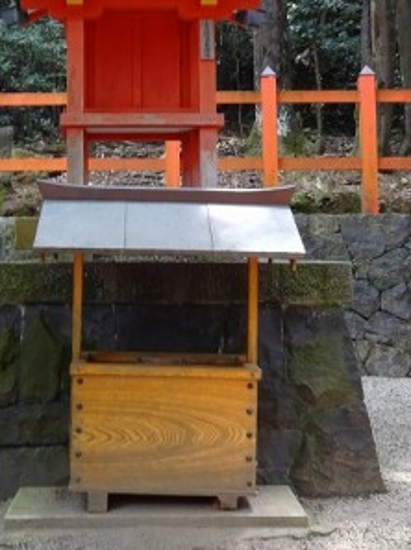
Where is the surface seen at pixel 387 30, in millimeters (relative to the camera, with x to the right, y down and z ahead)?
(1974, -2644, 9653)

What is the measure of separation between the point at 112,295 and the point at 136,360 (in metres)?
0.31

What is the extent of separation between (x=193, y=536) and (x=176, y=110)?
185cm

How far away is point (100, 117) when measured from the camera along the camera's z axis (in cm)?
405

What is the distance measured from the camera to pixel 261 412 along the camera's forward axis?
4166 mm

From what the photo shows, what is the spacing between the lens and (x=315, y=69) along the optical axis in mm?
13886

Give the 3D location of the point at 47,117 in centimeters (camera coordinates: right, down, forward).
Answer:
(-227, -224, 1255)

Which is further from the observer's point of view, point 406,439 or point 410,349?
point 410,349

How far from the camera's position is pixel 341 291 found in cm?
418

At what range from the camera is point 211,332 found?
13.5 ft

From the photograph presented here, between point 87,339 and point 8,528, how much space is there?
2.89ft

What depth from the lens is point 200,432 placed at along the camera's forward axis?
3.79m

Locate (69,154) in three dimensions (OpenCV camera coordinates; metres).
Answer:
(-0.64, -0.56, 4.14)

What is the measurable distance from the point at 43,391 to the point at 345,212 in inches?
186

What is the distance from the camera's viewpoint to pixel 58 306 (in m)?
4.11

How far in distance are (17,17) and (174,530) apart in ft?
8.53

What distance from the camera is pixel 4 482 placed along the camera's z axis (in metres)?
4.07

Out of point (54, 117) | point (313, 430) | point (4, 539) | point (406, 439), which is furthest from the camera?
point (54, 117)

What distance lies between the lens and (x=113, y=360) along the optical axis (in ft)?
12.9

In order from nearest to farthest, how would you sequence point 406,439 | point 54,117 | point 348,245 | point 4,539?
point 4,539 → point 406,439 → point 348,245 → point 54,117

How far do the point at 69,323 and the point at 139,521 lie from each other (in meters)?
0.91

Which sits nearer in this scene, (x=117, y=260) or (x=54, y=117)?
(x=117, y=260)
